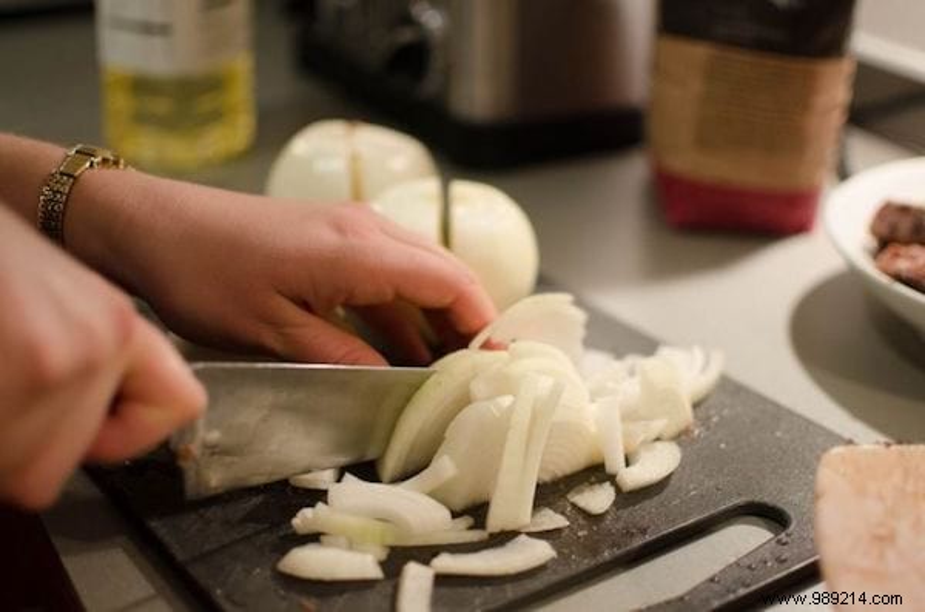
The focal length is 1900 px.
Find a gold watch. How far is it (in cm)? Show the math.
Location: (67, 184)
Edges: (39, 228), (97, 147)
Size in the image = sqrt((97 - 39)**2 + (228 - 147)**2) = 100 px
Physical size ~ 4.4 cm
Depth = focal length * physical size / size in the image = 1900 * 4.4 / 100 = 83.6 cm
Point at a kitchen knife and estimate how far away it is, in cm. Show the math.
Location: (289, 421)
Edges: (174, 446), (427, 378)
Size in the image = sqrt((427 - 174)**2 + (446 - 378)**2) = 262 px
Physical size ~ 10.8 cm
Depth = focal length * physical size / size in the image = 1900 * 10.8 / 262 = 78.3 cm
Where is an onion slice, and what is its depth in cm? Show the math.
Location: (523, 452)
Edges: (503, 529), (543, 376)
Size in the image = sqrt((543 - 503)**2 + (529 - 376)**2) = 158 px
Physical size ~ 6.4 cm
Depth = focal length * physical size / size in the image = 1900 * 6.4 / 158 = 77.0 cm
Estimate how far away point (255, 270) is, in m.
0.796
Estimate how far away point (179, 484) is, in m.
0.794
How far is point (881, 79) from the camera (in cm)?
118.5
